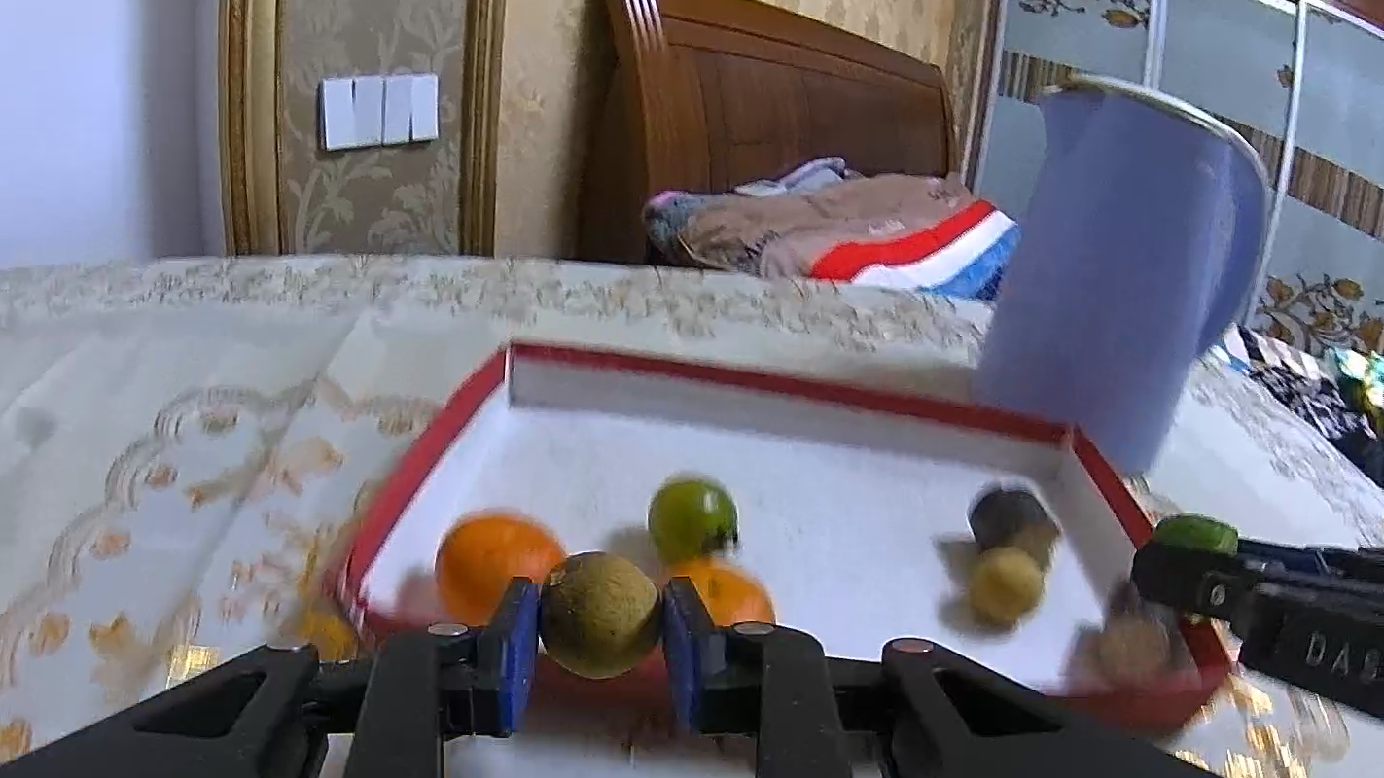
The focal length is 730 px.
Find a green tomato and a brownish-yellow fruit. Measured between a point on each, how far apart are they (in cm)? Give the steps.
Green tomato: at (690, 512), depth: about 26.7 cm
Brownish-yellow fruit: at (597, 600), depth: about 13.9 cm
Offset across the image: about 3.4 cm
Depth offset = 26.7 - 13.9 = 12.8 cm
Distance = sqrt(offset across the image^2 + depth offset^2) = sqrt(3.4^2 + 12.8^2) = 13.2 cm
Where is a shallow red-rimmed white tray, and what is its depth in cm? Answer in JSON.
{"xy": [851, 486], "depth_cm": 33.3}
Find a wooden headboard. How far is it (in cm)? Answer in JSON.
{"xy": [727, 91], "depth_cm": 128.5}
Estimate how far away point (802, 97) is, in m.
1.490
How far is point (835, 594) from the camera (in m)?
0.268
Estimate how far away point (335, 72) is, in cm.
78.6
